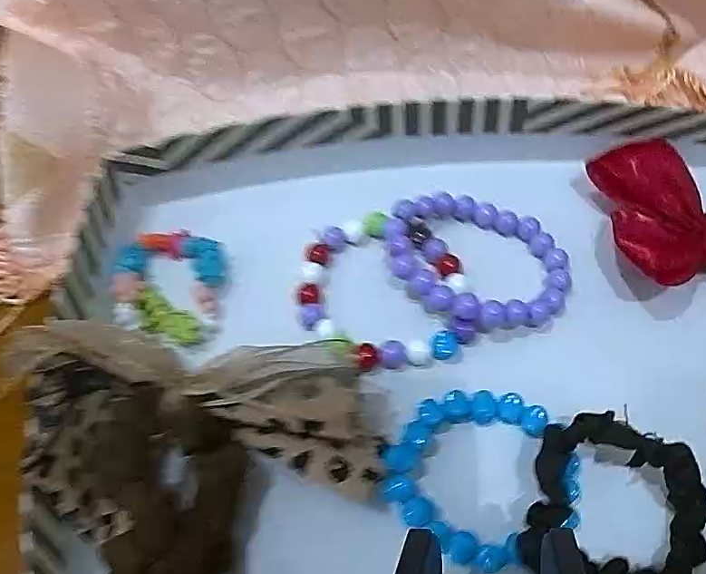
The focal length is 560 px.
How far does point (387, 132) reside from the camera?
231 mm

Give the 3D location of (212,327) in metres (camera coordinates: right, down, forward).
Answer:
(-0.055, 0.014, 0.213)

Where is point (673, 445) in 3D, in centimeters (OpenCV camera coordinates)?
(10.1, 4.8, 14.9)

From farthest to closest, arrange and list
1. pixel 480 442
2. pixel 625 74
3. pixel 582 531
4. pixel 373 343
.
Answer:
1. pixel 625 74
2. pixel 373 343
3. pixel 480 442
4. pixel 582 531

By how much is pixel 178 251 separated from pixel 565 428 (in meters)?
0.168

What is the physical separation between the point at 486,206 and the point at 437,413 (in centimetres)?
9.0

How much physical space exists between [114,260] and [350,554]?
0.506ft

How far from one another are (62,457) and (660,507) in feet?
0.662

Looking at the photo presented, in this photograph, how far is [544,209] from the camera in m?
0.224

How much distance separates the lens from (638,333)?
0.188 m

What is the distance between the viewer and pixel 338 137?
0.232 metres

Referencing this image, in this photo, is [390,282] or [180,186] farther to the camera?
[180,186]

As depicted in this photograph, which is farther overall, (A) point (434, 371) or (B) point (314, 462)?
(A) point (434, 371)

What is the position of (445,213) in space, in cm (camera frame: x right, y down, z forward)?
(3.6, -3.0, 22.1)

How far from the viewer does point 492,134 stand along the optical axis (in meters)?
0.229

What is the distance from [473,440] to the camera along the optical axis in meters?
0.175

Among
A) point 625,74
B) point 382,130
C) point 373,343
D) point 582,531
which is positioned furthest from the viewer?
point 625,74

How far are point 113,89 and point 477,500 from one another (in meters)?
0.266

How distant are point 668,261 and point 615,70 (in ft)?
0.510

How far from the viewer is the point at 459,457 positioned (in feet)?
0.566

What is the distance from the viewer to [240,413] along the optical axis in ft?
0.557

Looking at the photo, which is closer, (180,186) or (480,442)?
(480,442)

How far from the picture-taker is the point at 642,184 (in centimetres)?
20.0
